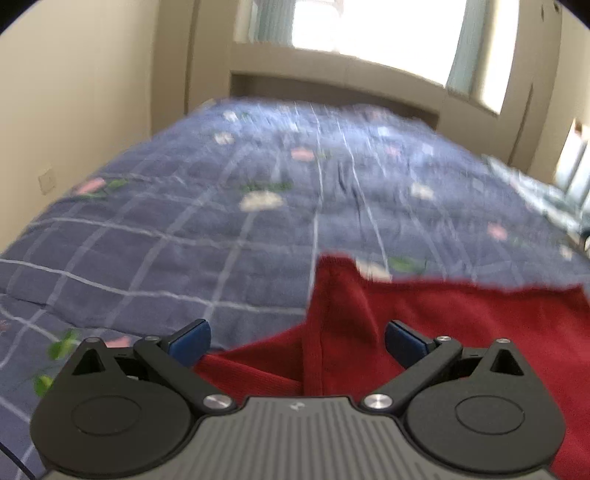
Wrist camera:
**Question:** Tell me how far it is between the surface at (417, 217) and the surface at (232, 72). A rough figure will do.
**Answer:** 1.6 metres

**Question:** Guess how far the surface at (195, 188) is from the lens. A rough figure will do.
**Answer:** 0.3 metres

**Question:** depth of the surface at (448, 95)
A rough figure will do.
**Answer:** 1.4 metres

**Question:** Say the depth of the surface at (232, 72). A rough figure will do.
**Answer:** 1.4 metres

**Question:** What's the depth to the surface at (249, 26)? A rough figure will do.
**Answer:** 1.4 metres

